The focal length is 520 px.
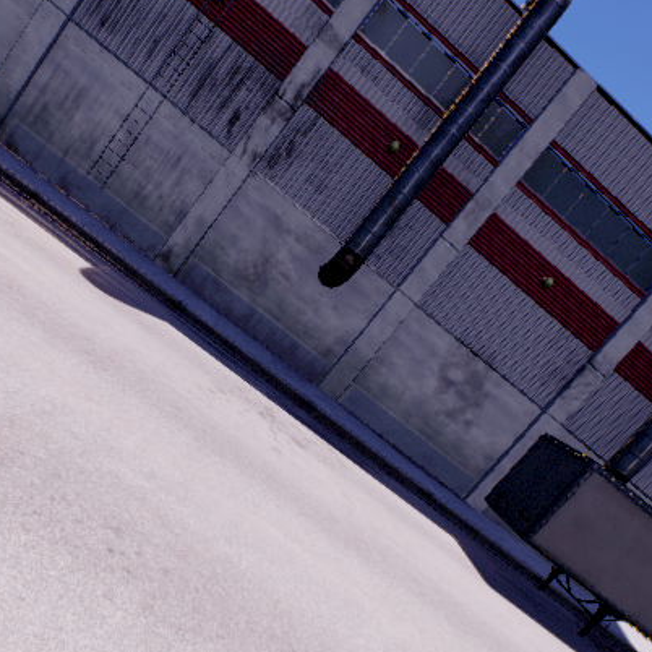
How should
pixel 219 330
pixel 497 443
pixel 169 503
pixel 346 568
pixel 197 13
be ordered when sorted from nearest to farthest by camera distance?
1. pixel 169 503
2. pixel 346 568
3. pixel 219 330
4. pixel 197 13
5. pixel 497 443

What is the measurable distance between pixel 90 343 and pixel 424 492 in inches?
496

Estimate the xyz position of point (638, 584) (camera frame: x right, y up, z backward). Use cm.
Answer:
(856, -726, -1504)

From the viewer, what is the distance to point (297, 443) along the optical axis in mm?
11422

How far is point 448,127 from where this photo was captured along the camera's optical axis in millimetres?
18500

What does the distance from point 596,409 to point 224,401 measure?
59.5 feet

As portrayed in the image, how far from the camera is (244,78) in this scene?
1908cm

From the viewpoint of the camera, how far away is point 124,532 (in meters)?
4.20

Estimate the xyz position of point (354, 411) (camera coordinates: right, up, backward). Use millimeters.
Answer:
(1042, -3534, -21162)

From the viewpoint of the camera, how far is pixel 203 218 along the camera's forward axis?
1920 cm

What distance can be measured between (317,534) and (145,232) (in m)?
15.0

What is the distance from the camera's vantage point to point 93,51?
18.2m

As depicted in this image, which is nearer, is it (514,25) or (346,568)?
(346,568)

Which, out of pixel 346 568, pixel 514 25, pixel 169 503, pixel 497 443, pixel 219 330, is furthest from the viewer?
pixel 497 443

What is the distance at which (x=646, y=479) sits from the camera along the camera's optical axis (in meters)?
23.4

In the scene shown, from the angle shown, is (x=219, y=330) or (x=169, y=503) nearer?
(x=169, y=503)

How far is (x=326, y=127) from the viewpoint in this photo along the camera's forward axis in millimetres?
19701

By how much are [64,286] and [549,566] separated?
2245cm

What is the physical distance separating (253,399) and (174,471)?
622 cm

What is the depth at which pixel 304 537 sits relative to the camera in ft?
22.9

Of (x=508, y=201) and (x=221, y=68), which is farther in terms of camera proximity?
(x=508, y=201)

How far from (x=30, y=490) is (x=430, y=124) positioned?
19.5 m

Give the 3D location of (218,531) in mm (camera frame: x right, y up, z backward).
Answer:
(-1193, -2252, -5413)
